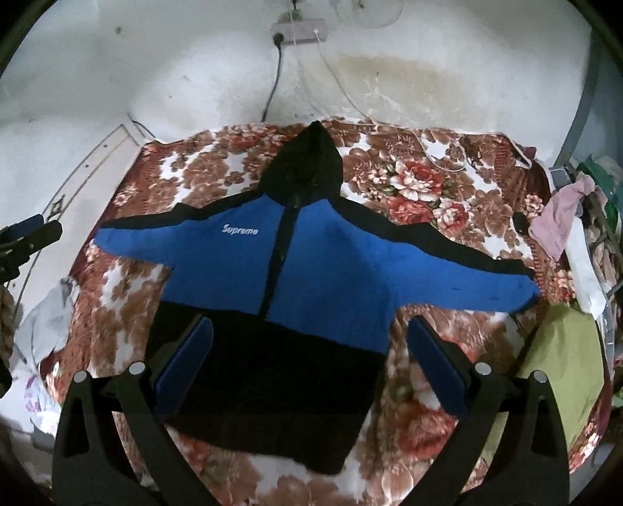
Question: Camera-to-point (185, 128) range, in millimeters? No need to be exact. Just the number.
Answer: 920

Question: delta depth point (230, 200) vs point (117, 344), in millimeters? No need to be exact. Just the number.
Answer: 242

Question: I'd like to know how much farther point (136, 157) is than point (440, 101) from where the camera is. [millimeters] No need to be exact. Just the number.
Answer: 252

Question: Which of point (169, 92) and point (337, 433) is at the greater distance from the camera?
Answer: point (169, 92)

